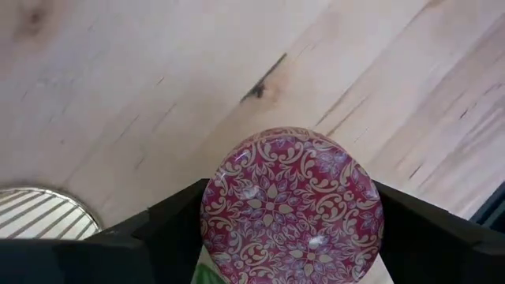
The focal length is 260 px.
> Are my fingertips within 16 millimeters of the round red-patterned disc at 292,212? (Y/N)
N
